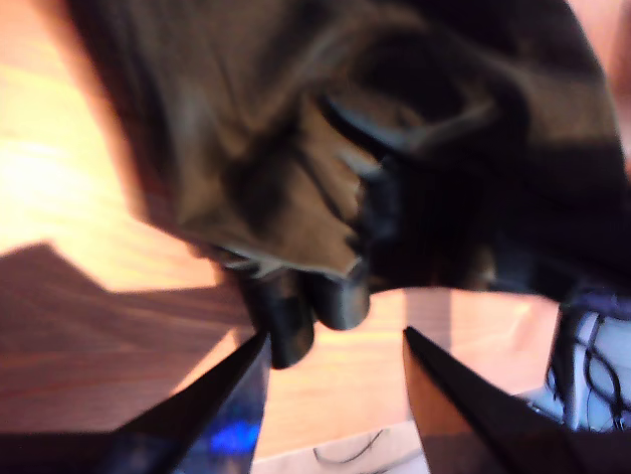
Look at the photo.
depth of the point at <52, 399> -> Approximately 11.4 cm.
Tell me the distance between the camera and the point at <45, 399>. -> Approximately 11.3 cm.
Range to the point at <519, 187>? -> Approximately 15.7 cm.
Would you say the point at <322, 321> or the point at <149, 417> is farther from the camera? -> The point at <322, 321>.
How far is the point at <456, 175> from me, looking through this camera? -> Approximately 16.9 cm.
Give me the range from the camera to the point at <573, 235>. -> Approximately 15.2 cm.
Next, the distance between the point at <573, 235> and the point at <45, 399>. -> Approximately 16.3 cm.
